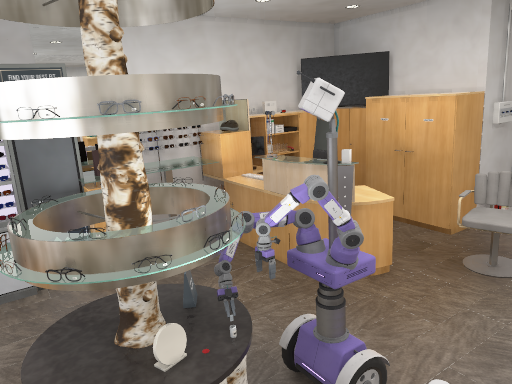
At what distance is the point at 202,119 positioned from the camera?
1.524 m

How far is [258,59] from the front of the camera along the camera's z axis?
5534 millimetres

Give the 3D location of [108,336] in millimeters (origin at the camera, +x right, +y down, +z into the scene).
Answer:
(-723, 709, 1979)

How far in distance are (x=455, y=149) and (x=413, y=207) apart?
874 mm

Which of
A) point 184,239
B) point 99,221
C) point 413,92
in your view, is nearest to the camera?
point 184,239

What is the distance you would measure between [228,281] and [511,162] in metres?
4.730

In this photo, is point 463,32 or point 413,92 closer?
point 463,32

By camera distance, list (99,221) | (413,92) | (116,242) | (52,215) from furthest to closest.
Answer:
(413,92)
(99,221)
(52,215)
(116,242)

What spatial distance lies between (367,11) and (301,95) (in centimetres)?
142.1

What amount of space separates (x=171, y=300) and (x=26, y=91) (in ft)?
4.611

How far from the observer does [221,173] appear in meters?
4.913

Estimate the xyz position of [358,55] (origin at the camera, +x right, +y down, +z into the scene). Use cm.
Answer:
(139.7, -186.1, 550.0)

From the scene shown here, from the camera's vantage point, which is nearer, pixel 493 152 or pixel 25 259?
pixel 25 259

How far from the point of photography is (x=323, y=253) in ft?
7.019

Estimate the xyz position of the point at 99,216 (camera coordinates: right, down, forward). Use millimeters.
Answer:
(-781, 122, 2013)

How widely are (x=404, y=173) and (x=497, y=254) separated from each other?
1.509 metres

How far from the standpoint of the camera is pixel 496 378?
2352 millimetres

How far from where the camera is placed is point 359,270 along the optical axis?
2009 millimetres

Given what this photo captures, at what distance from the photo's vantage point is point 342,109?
5780 millimetres

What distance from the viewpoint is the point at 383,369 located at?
2.143 meters

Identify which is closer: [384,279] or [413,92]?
[384,279]

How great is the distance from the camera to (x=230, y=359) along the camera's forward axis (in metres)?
1.749

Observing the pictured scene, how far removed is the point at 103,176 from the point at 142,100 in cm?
56.0
